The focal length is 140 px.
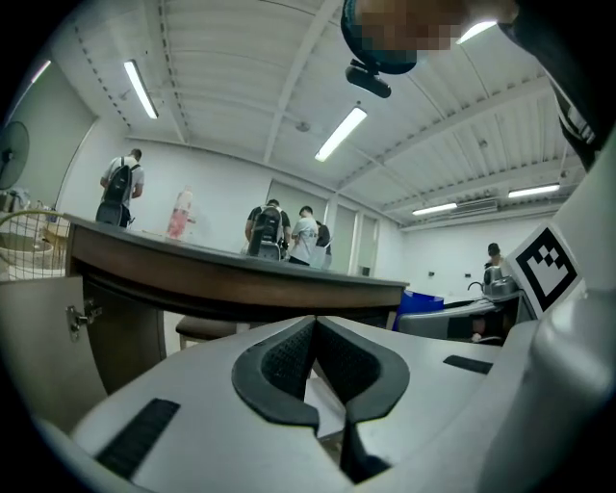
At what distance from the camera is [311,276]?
226 millimetres

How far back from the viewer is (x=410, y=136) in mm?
1627

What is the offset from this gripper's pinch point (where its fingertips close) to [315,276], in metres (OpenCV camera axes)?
(0.000, -0.004, 0.119)

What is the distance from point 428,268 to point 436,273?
300mm

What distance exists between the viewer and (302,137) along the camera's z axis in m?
2.20

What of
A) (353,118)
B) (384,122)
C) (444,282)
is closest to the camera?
(353,118)

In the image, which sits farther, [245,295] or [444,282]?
[444,282]

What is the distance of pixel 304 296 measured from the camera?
22.8 cm

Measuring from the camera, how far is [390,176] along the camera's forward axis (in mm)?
2695

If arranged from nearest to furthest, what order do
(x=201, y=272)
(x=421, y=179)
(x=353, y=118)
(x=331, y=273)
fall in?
1. (x=201, y=272)
2. (x=331, y=273)
3. (x=353, y=118)
4. (x=421, y=179)

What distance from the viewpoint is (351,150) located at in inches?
91.21

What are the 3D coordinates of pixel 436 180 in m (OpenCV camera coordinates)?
(2.619, -1.355, 2.307)

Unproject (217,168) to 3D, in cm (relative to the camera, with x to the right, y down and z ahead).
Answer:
(-197.1, -162.7, 256.3)

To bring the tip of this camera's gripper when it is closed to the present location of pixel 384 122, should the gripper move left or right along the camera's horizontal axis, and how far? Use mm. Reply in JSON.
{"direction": "right", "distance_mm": 1048}

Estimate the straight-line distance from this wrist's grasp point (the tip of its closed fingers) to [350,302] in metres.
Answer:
0.19

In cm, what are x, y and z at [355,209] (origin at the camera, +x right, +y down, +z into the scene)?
(129.3, -103.6, 397.6)

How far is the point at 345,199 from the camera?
12.573 feet

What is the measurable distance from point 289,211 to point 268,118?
1.92 meters

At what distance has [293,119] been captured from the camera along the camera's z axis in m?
1.74

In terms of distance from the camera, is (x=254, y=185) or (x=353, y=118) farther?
(x=254, y=185)

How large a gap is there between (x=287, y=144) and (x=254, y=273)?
3.02 metres

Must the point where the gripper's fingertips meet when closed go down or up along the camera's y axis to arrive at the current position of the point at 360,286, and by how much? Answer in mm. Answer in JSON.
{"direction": "down", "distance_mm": 30}

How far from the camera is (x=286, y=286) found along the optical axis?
0.708 feet

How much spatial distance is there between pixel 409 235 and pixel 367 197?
7.065 feet

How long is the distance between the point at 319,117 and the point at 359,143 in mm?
814

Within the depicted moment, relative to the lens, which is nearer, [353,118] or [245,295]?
[245,295]

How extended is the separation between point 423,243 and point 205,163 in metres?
6.23
